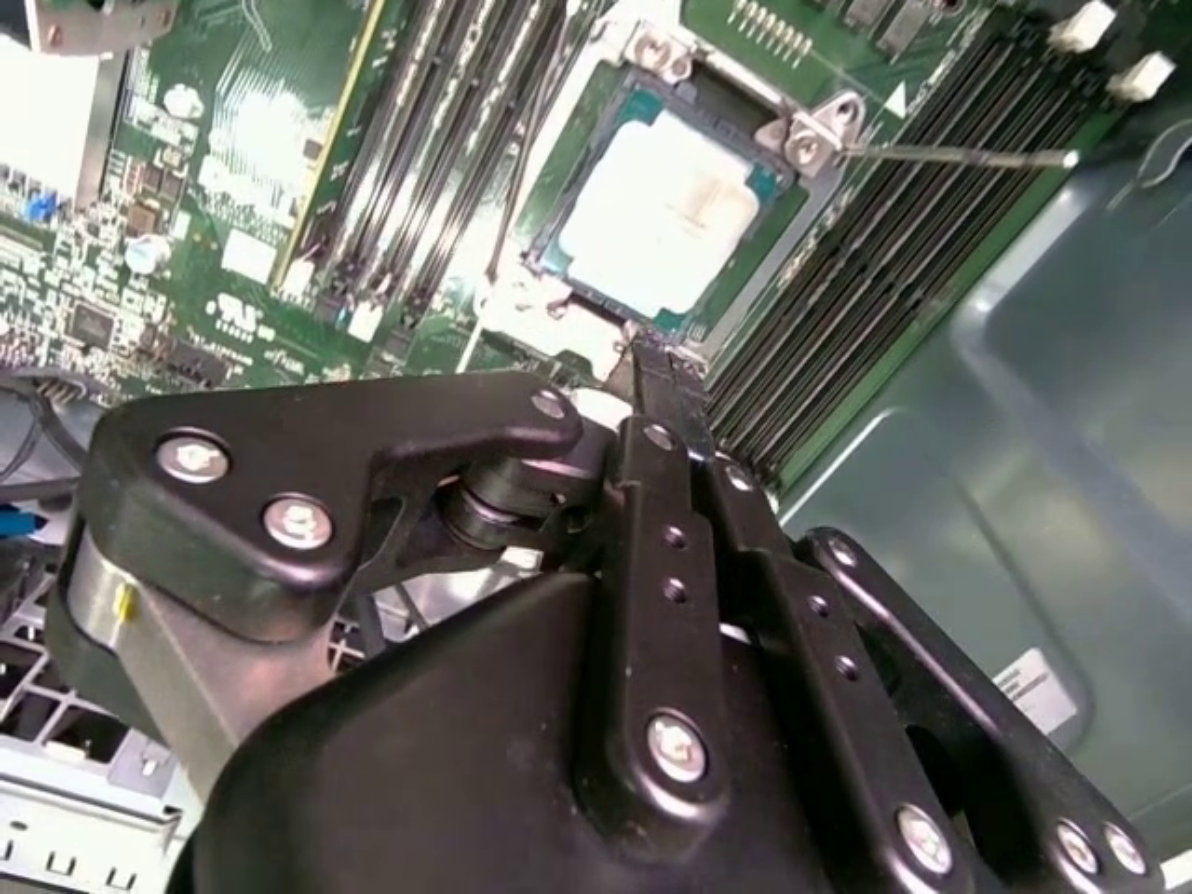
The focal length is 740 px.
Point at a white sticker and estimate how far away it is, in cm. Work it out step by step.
Location: (1029, 680)
Opposite edges: (1014, 661), (1063, 722)
Size in the image = sqrt((1063 - 1014)^2 + (722 - 661)^2) = 78 px
Real size: about 1.5 cm
Depth = focal length * real size / size in the image = 740 * 1.5 / 78 = 14.2 cm
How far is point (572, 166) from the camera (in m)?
0.195
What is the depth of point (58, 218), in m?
0.204
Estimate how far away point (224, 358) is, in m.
0.228
